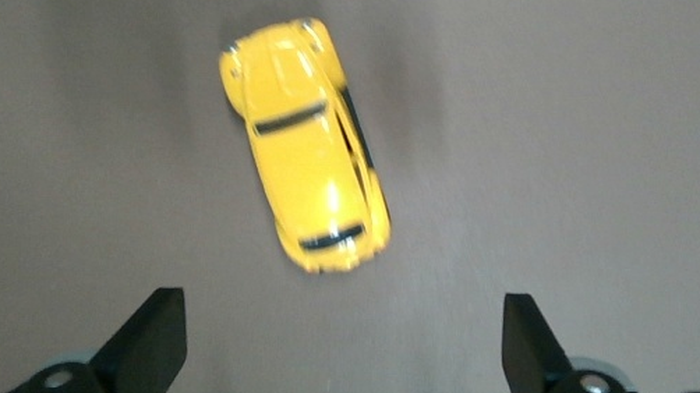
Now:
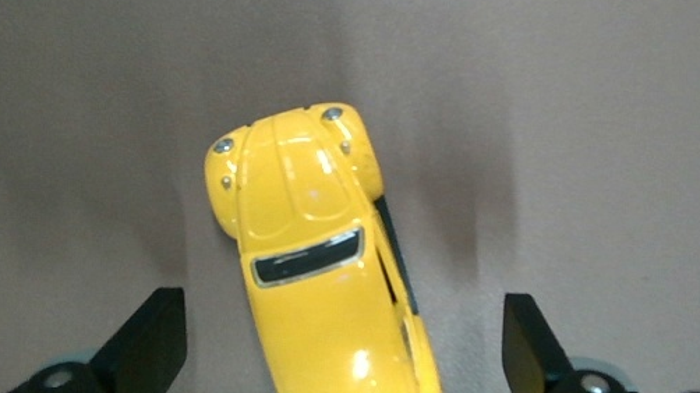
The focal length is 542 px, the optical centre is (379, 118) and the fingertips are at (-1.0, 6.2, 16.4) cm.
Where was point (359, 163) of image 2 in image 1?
[325, 60]
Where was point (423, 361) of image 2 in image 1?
[373, 194]
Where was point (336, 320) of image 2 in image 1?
[309, 157]
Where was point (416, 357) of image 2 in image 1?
[367, 188]
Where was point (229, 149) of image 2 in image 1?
[235, 51]
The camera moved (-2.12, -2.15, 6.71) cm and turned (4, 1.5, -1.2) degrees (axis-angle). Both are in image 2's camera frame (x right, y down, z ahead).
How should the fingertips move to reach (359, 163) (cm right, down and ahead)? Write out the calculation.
Same point in image 1: (325, 60)
Lens distortion: small
With the camera's turn undone = (325, 60) rotated by (-4, -1.5, 1.2) degrees = (312, 97)
Parallax in y = 97 - 163 = -66 px
Pixels from centre = 97 - 118 = -21 px
Depth = (focal length × move down - pixels from centre × move ahead) / parallax = (542 × (-2.15) - (-21) × 6.71) / (-66) = (-1165.3 - (-140.91)) / (-66) = -1024.39 / (-66) = 15.5 cm
Right of the camera = (x - centre x) × depth / focal length = (359 - 379) × 15.5 / 542 = -0.6 cm
Down from the camera = (y - centre y) × depth / focal length = (163 - 118) × 15.5 / 542 = 1.3 cm
Offset = (right, down, depth) - fingertips = (-0.6, 1.3, 15.5) - (-1.0, 6.2, 16.4) = (0.4, -4.9, -0.9) cm
Between the fingers? no
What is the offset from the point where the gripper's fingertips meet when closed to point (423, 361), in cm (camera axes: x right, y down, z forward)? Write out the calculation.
Same point in image 1: (373, 194)
Lens distortion: small
With the camera's turn undone = (373, 194) rotated by (-4, -1.5, 1.2) degrees = (357, 233)
Parallax in y = 233 - 361 = -128 px
Pixels from centre = 233 - 118 = 115 px
Depth = (focal length × move down - pixels from centre × move ahead) / parallax = (542 × (-2.15) - 115 × 6.71) / (-128) = (-1165.3 - 771.65) / (-128) = -1936.95 / (-128) = 15.1 cm
Right of the camera = (x - centre x) × depth / focal length = (423 - 379) × 15.1 / 542 = 1.2 cm
Down from the camera = (y - centre y) × depth / focal length = (361 - 118) × 15.1 / 542 = 6.8 cm
Offset = (right, down, depth) - fingertips = (1.2, 6.8, 15.1) - (-1.0, 6.2, 16.4) = (2.2, 0.6, -1.3) cm
Between the fingers? maybe
